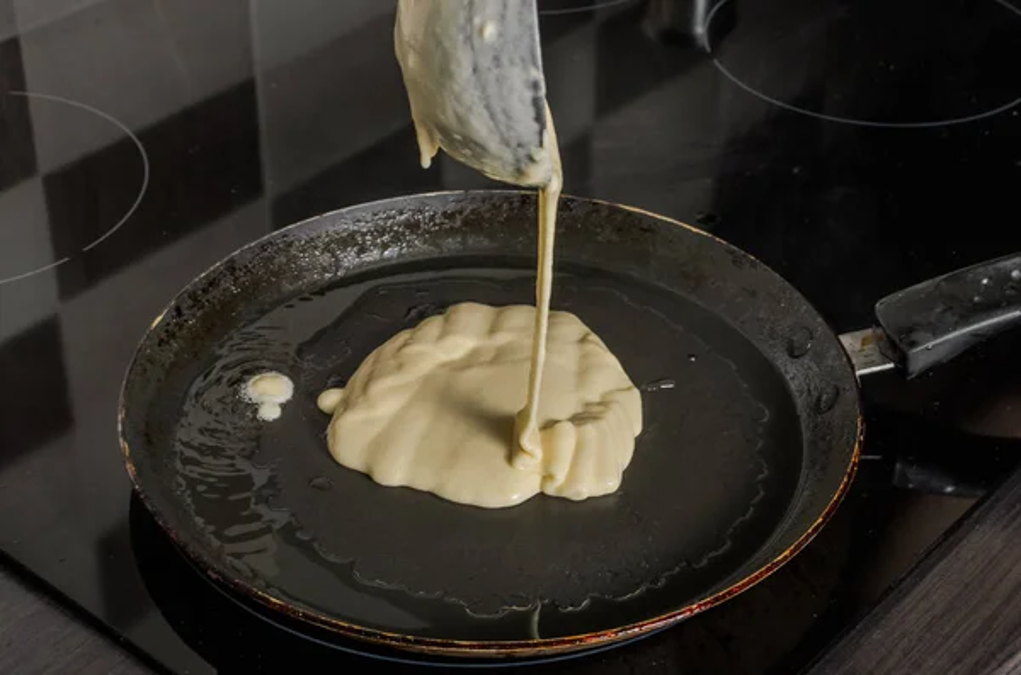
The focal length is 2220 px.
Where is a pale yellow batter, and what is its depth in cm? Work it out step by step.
Position in the image: (479, 402)
Edges: (319, 402), (638, 408)
Span in the image = sqrt((638 - 319)**2 + (408 - 402)**2) = 319 px
True span ~ 10.8 cm
Depth = focal length * true span / span in the image = 2220 * 10.8 / 319 = 75.2 cm
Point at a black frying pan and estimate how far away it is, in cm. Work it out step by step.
Position in the image: (541, 553)
Edges: (126, 451), (1011, 315)
Span in the image = sqrt((1011 - 126)**2 + (451 - 315)**2) = 895 px
True span ~ 30.0 cm
Depth = focal length * true span / span in the image = 2220 * 30.0 / 895 = 74.4 cm
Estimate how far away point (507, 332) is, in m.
0.785
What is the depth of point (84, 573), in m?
0.695
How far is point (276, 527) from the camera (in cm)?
70.8
